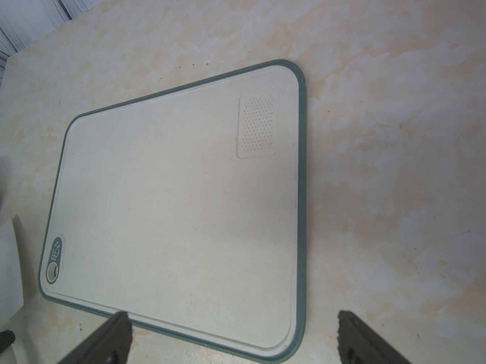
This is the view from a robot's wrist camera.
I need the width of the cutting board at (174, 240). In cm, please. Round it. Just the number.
28
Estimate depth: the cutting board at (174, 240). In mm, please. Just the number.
240
